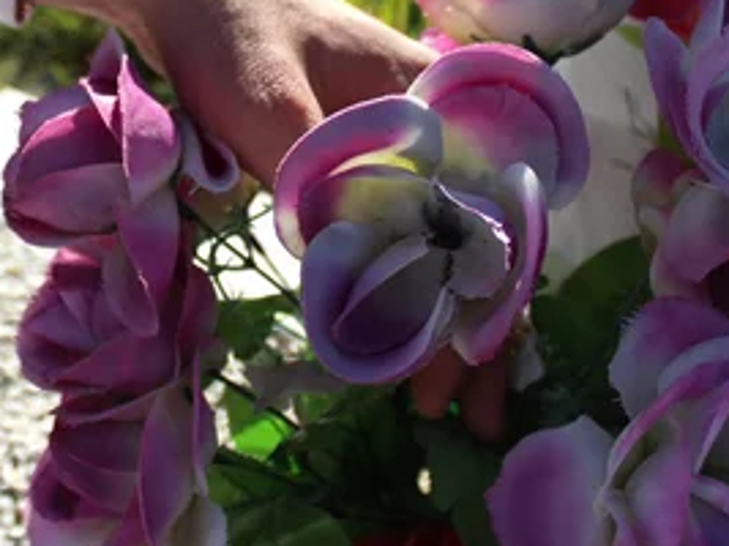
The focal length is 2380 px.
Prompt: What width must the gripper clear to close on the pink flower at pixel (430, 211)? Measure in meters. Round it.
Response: 0.10

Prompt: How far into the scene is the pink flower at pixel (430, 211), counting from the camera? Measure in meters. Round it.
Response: 0.68

